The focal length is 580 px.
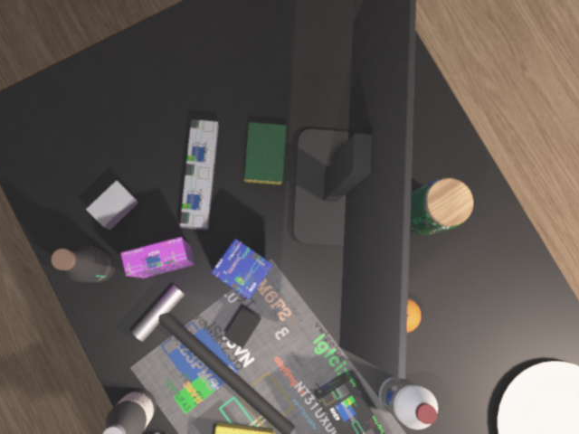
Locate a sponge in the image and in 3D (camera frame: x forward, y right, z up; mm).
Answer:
(265, 153), at (1074, -45, 118)

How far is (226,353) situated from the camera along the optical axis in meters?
1.047

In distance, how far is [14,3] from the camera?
5.842ft

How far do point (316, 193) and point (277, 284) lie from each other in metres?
0.184

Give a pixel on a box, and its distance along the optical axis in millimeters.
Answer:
[157, 258], 880 millimeters

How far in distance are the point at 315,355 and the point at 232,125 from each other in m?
0.456

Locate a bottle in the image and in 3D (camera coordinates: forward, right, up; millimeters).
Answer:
(84, 263), at (877, -314, -71)

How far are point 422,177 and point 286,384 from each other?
1.516 feet

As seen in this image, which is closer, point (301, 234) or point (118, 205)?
point (118, 205)

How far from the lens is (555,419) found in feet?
3.568

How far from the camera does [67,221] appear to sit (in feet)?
3.447

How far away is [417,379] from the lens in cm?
107.7

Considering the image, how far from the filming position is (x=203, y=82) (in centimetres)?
110.8

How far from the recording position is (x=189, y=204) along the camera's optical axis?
40.87 inches

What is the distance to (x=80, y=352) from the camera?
167.0 centimetres

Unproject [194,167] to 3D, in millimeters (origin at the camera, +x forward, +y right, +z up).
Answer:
(1047, -173, 89)

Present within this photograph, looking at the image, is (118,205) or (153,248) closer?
(153,248)

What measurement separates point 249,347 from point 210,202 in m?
0.272

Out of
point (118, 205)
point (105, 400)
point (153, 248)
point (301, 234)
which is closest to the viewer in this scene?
point (153, 248)

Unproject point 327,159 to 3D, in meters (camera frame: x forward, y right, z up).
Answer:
(1.102, 0.072, 0.108)
